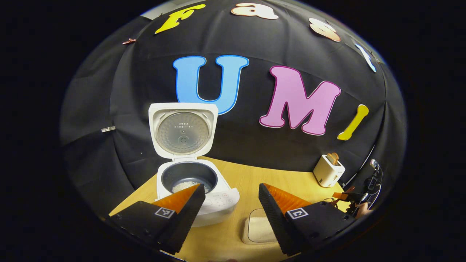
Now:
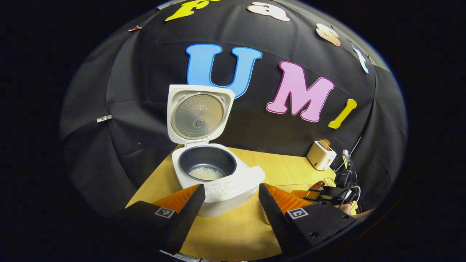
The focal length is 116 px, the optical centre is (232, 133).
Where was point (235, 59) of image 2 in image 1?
[220, 69]
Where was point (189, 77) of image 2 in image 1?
[179, 92]
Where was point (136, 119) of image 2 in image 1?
[137, 131]
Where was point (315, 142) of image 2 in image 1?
[323, 156]
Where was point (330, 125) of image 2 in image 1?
[339, 137]
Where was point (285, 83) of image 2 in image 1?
[279, 92]
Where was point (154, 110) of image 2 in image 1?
hidden
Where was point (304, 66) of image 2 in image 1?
[301, 69]
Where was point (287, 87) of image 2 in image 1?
[282, 96]
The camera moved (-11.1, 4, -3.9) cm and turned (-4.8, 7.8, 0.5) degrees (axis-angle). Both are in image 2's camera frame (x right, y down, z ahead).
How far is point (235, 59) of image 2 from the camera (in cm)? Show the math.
In image 1: (220, 69)
Lens distortion: too large to triangulate
Depth by eye ≈ 39.5 cm
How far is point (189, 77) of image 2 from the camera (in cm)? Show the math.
In image 1: (179, 92)
Lens distortion: too large to triangulate
Depth by eye ≈ 44.5 cm
